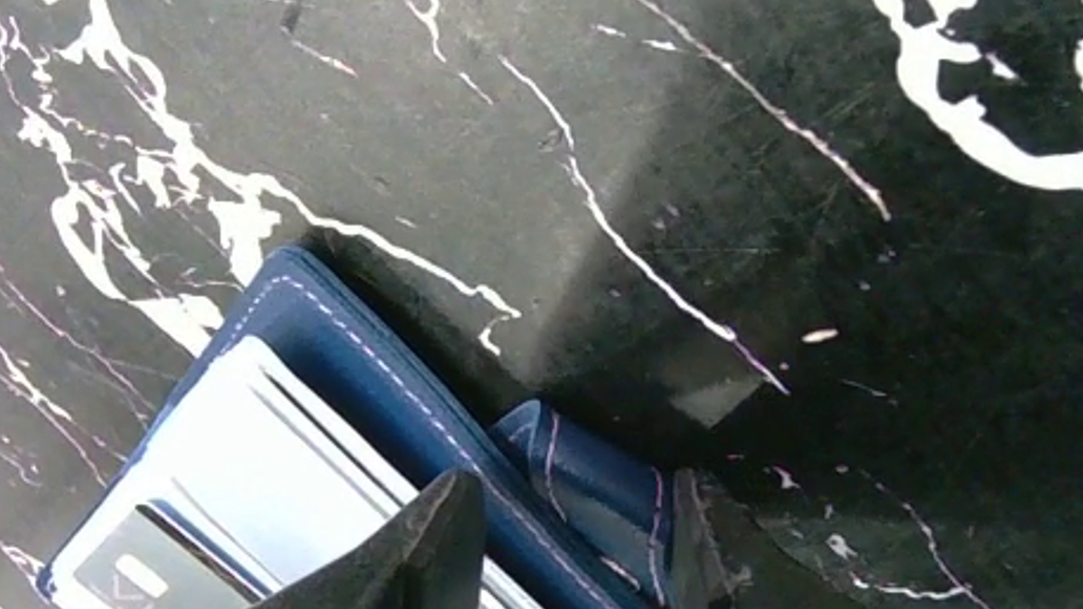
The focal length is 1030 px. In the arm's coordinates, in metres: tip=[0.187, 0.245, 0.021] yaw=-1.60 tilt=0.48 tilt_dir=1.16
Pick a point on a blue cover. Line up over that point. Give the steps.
Blue cover: at (299, 309)
Going straight down, the gripper lands at: (571, 494)
Error right in the image: about -0.045 m
Error up in the image: about 0.020 m
Image right, in the arm's axes = (cos(yaw), sin(yaw)) = (cos(-1.60), sin(-1.60)) = (-0.029, -1.000)
Image up, in the arm's axes = (-sin(yaw), cos(yaw)) = (1.000, -0.029)
Move = error right * image right + error up * image up = -0.045 * (-0.029, -1.000) + 0.020 * (1.000, -0.029) = (0.021, 0.044) m
New position = tip + move = (0.187, 0.245) + (0.021, 0.044) = (0.208, 0.289) m
Distance to move = sqrt(0.021^2 + 0.044^2) = 0.049 m
Lined up before the move (within 0.02 m)? 0.049 >= 0.02, so no
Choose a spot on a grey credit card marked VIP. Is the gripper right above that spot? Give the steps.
Grey credit card marked VIP: at (152, 577)
Going straight down, the gripper lands at: (571, 494)
Error right in the image: about -0.097 m
Error up in the image: about -0.062 m
Image right, in the arm's axes = (cos(yaw), sin(yaw)) = (cos(-1.60), sin(-1.60)) = (-0.029, -1.000)
Image up, in the arm's axes = (-sin(yaw), cos(yaw)) = (1.000, -0.029)
Move = error right * image right + error up * image up = -0.097 * (-0.029, -1.000) + (-0.062) * (1.000, -0.029) = (-0.059, 0.099) m
New position = tip + move = (0.187, 0.245) + (-0.059, 0.099) = (0.128, 0.344) m
Distance to move = sqrt((-0.059)^2 + 0.099^2) = 0.115 m
Lined up (within 0.02 m)? 0.115 >= 0.02, so no
